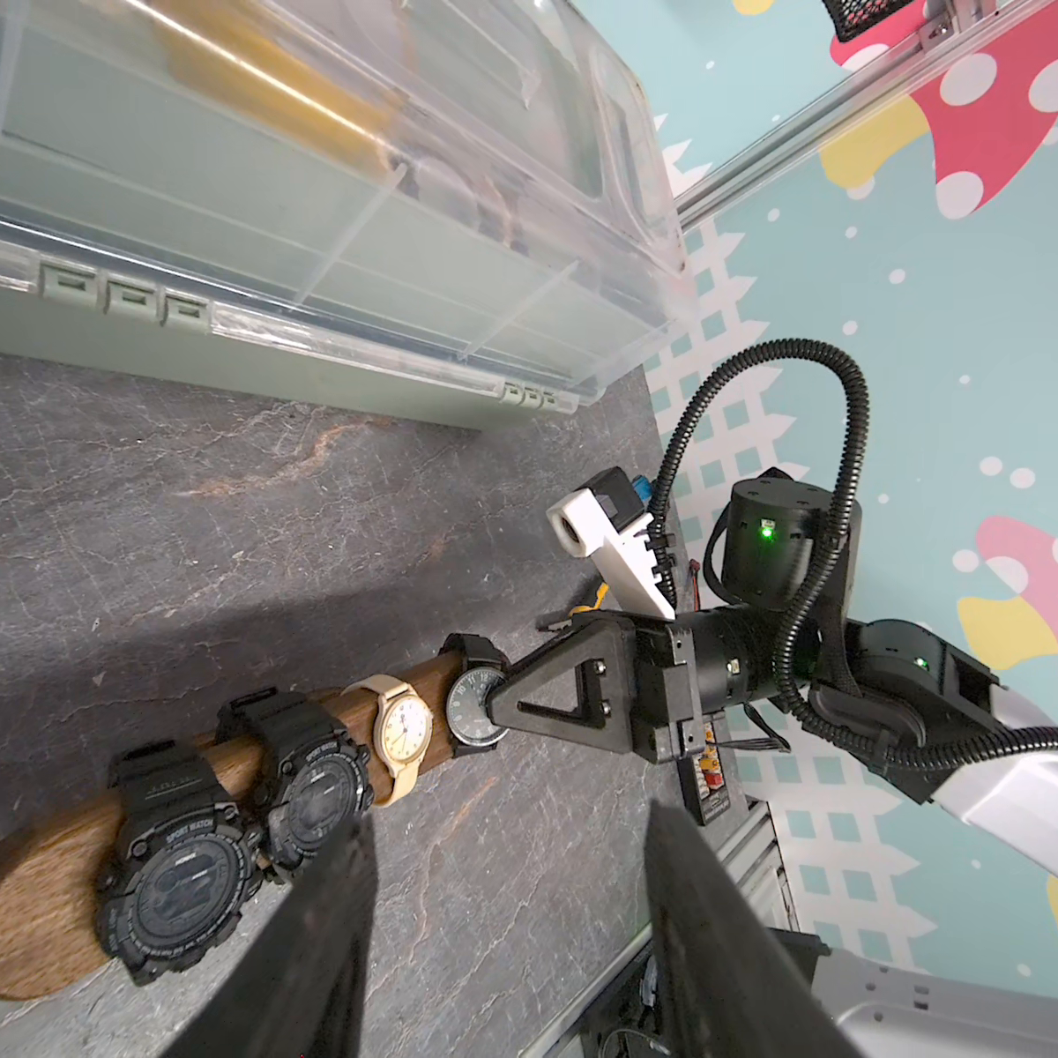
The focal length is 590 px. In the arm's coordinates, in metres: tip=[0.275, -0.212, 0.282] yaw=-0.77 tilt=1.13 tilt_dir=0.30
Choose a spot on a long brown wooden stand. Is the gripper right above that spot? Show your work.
Long brown wooden stand: at (40, 889)
Going straight down, the gripper lands at: (160, 831)
Gap right in the image ≈ -0.026 m
Gap up in the image ≈ -0.014 m
Image right, in the arm's axes = (cos(yaw), sin(yaw)) = (cos(-0.77), sin(-0.77)) = (0.718, -0.696)
Image up, in the arm's axes = (-sin(yaw), cos(yaw)) = (0.696, 0.718)
Move = gap right × image right + gap up × image up = -0.026 × (0.718, -0.696) + (-0.014) × (0.696, 0.718) = (-0.028, 0.008) m
New position = tip + move = (0.275, -0.212) + (-0.028, 0.008) = (0.247, -0.204) m
Length of the move = √((-0.028)² + 0.008²) = 0.029 m
Lined up (within 0.02 m)? 0.029 ≥ 0.02, so no
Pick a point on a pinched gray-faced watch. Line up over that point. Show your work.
Pinched gray-faced watch: at (474, 705)
Going straight down, the gripper lands at: (160, 831)
Gap right in the image ≈ 0.149 m
Gap up in the image ≈ 0.056 m
Image right, in the arm's axes = (cos(yaw), sin(yaw)) = (cos(-0.77), sin(-0.77)) = (0.718, -0.696)
Image up, in the arm's axes = (-sin(yaw), cos(yaw)) = (0.696, 0.718)
Move = gap right × image right + gap up × image up = 0.149 × (0.718, -0.696) + 0.056 × (0.696, 0.718) = (0.146, -0.063) m
New position = tip + move = (0.275, -0.212) + (0.146, -0.063) = (0.421, -0.275) m
Length of the move = √(0.146² + (-0.063)²) = 0.159 m
Lined up before the move (within 0.02 m)? 0.159 ≥ 0.02, so no
